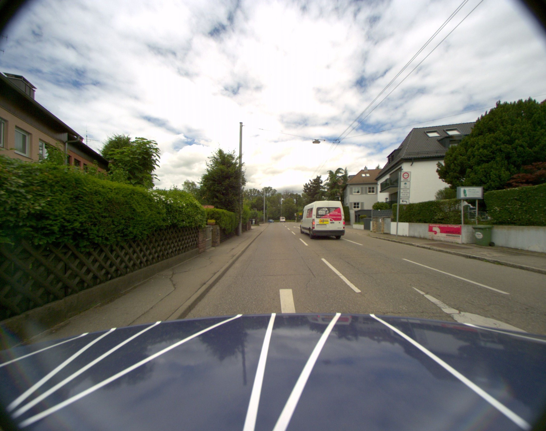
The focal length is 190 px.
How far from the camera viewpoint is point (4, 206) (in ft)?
6.73

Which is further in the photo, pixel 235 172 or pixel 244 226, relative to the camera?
pixel 244 226

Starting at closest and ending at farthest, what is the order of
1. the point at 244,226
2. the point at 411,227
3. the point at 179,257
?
1. the point at 179,257
2. the point at 411,227
3. the point at 244,226

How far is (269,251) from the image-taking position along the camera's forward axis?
9081 millimetres

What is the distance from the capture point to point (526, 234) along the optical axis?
24.5 ft

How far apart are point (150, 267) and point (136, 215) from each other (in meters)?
1.53

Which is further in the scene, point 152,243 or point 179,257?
point 179,257

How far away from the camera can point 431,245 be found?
8.93m

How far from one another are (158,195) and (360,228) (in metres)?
18.5

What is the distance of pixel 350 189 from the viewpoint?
3730 cm

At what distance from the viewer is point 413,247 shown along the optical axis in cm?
898

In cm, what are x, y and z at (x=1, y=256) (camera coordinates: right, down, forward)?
(-293, 42, 206)

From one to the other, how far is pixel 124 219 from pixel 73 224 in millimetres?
773

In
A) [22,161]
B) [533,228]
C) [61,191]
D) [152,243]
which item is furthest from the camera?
[22,161]

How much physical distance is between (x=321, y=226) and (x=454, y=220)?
6.70 meters

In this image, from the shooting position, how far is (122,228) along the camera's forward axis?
340 centimetres

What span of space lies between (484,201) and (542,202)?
11.1 feet

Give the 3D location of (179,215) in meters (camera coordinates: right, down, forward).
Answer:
(-2.54, -0.07, 5.16)

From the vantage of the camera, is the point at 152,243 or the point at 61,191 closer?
the point at 61,191

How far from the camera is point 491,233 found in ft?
27.9

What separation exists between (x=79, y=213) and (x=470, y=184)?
45.8 ft

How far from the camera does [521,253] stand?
6835mm

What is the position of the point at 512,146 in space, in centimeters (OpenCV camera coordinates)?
(1095, -325, 881)
